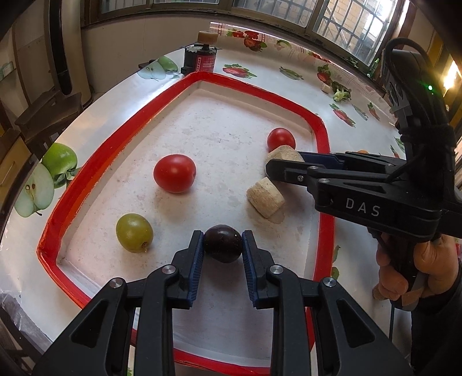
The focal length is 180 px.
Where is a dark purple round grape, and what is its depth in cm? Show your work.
Location: (222, 243)
Opposite edges: (222, 224), (222, 263)
Size in pixels = 263 − 224 = 39 px
Actual size ≈ 2.6 cm
Distance = focal length × actual size / size in pixels = 180 × 2.6 / 39 = 12.0 cm
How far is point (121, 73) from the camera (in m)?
1.245
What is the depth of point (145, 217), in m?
0.131
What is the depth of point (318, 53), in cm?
84.1
